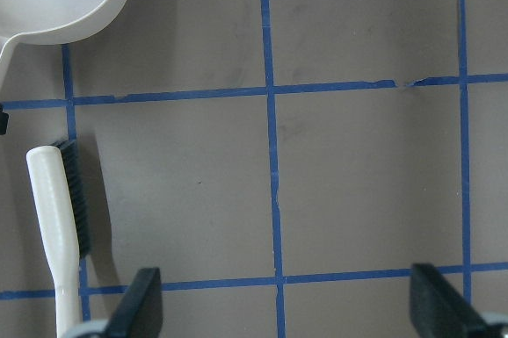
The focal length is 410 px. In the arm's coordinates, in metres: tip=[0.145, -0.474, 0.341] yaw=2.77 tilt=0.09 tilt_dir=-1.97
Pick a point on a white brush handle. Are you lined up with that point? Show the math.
White brush handle: pixel (53, 202)
Going straight down, the gripper lands at: (263, 174)
Offset right in the image ~ -0.233 m
Offset up in the image ~ -0.021 m
Image right, in the arm's axes = (cos(yaw), sin(yaw)) = (cos(2.77), sin(2.77)) = (-0.932, 0.363)
Image up, in the arm's axes = (-sin(yaw), cos(yaw)) = (-0.363, -0.932)
Move = offset right * image right + offset up * image up = -0.233 * (-0.932, 0.363) + (-0.021) * (-0.363, -0.932) = (0.225, -0.065) m
Goal = tip + move = (0.145, -0.474) + (0.225, -0.065) = (0.370, -0.539) m
Length of the move = sqrt(0.225**2 + (-0.065)**2) = 0.234 m
Lined up (within 0.02 m)? 0.234 >= 0.02, so no
